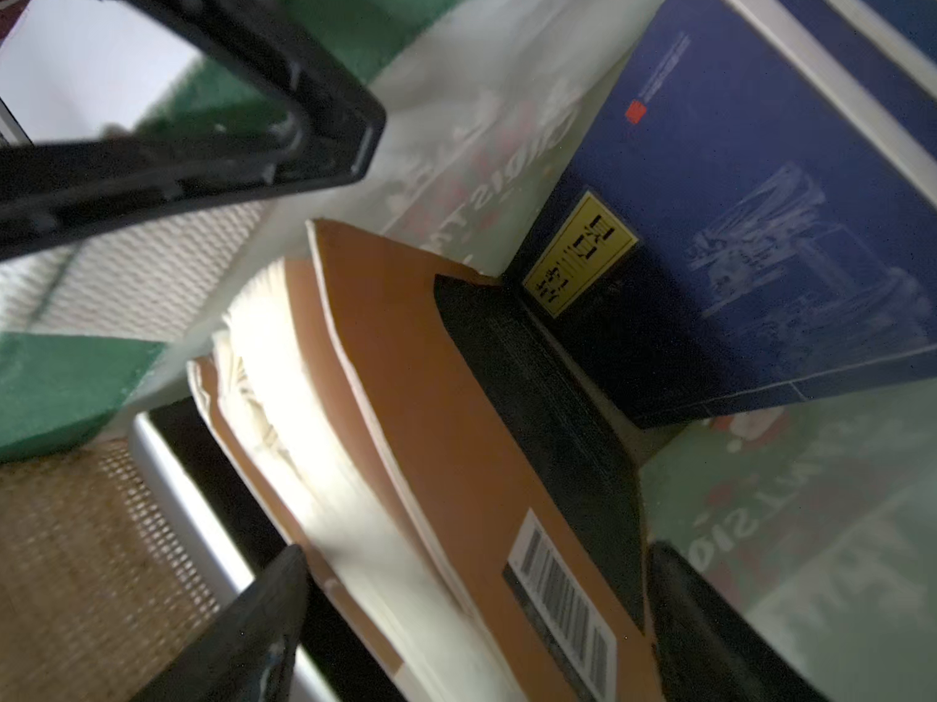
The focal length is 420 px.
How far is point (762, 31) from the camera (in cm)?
11.2
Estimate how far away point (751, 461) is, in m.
0.183
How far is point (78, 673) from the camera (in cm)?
7.5
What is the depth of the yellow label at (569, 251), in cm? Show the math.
True size: about 3.0 cm
Edge pixels: (555, 236), (596, 279)
Size in the image = sqrt((596 - 555)^2 + (279 - 236)^2) = 59 px
Depth = focal length * true size / size in the image = 420 * 3.0 / 59 = 21.4 cm
